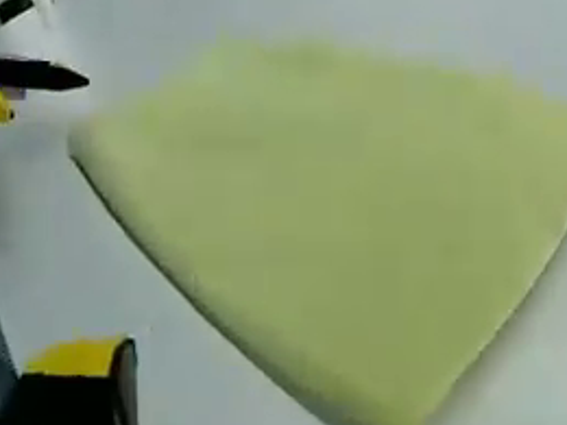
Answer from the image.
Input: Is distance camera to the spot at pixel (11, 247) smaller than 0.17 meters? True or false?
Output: false
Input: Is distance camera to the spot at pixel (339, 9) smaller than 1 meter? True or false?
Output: true
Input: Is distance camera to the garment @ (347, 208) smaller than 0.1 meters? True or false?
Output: false
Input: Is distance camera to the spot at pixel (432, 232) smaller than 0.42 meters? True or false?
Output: true
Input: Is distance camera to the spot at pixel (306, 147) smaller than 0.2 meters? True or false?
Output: false
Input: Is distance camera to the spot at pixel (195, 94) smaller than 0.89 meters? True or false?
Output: true
